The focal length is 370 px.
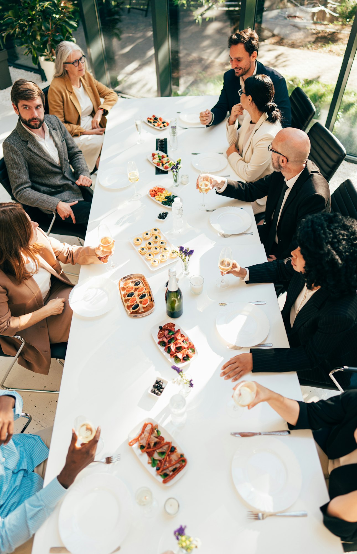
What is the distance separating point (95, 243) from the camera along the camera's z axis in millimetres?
2385

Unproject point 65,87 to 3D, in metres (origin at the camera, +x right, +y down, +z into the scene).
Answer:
(-1.08, -1.80, 3.53)

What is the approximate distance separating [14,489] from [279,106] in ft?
10.6

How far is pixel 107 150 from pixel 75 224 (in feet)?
2.30

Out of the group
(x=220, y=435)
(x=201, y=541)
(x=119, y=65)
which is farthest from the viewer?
(x=119, y=65)

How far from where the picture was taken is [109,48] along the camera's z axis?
5.33m

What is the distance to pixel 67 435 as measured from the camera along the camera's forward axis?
157 centimetres

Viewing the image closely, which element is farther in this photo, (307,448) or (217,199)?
(217,199)

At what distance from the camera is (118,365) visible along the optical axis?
1.78 metres

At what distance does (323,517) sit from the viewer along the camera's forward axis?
1.31 meters

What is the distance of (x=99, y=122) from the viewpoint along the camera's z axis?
396 cm

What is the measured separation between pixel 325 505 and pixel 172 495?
21.8 inches

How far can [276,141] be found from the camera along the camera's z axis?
2332 mm

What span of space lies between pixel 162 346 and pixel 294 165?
55.3 inches

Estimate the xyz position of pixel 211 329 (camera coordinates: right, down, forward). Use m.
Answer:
(0.17, 0.27, 1.90)

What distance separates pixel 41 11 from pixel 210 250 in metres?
4.43

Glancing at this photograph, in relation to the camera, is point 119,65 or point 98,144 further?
point 119,65

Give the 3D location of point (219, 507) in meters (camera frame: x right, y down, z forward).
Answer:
(0.15, 0.85, 1.36)

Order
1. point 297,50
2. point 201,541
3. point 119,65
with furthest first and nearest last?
point 119,65
point 297,50
point 201,541

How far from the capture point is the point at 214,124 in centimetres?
337

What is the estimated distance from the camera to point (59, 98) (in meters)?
3.54

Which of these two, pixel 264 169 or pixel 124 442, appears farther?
pixel 264 169

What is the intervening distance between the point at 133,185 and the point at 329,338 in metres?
1.77
